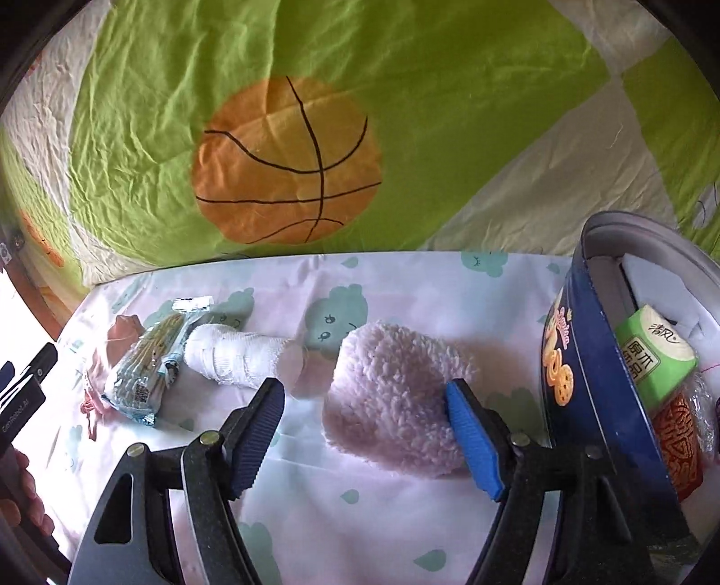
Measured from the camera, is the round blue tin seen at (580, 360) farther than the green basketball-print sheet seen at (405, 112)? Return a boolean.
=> False
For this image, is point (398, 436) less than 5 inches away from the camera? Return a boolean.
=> True
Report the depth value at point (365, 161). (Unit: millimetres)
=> 166 millimetres
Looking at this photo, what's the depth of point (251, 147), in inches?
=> 5.9 inches
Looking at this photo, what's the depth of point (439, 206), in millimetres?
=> 201 millimetres
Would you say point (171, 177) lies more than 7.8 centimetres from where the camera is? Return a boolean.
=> True
